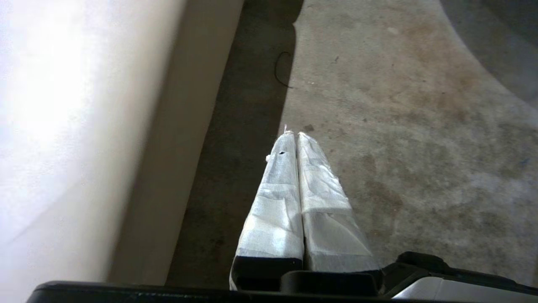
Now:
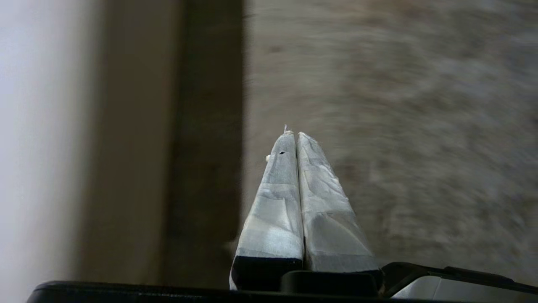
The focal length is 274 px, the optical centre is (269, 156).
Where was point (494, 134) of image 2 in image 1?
[520, 266]
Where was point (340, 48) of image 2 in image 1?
[375, 140]
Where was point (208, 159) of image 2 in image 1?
[216, 233]
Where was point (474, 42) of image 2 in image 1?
[517, 161]
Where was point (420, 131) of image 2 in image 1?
[441, 246]
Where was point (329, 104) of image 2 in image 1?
[353, 198]
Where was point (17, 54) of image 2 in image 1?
[31, 260]
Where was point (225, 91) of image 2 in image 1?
[248, 164]
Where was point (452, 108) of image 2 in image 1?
[479, 228]
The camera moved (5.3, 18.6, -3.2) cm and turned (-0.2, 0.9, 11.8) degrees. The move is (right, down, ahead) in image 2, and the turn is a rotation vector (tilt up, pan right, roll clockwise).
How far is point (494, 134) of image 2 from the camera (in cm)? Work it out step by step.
Same point in image 1: (520, 266)
Lens distortion: small
Without the rotation = (520, 266) rotated by (0.2, -0.9, -11.8) degrees = (529, 211)
Parallax in y = 211 - 134 = 77 px
Pixels from centre = 211 - 156 = 55 px
Depth = (focal length × move down - pixels from centre × move ahead) / parallax = (274 × 18.6 - 55 × (-3.2)) / 77 = (5096.4 - (-176)) / 77 = 5272.4 / 77 = 68.5 cm
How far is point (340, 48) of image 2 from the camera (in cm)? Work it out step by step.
Same point in image 1: (375, 140)
Lens distortion: small
Without the rotation = (375, 140) rotated by (0.2, -0.9, -11.8) degrees = (365, 118)
Parallax in y = 118 - 48 = 70 px
Pixels from centre = 118 - 156 = -38 px
Depth = (focal length × move down - pixels from centre × move ahead) / parallax = (274 × 18.6 - (-38) × (-3.2)) / 70 = (5096.4 - 121.6) / 70 = 4974.8 / 70 = 71.1 cm
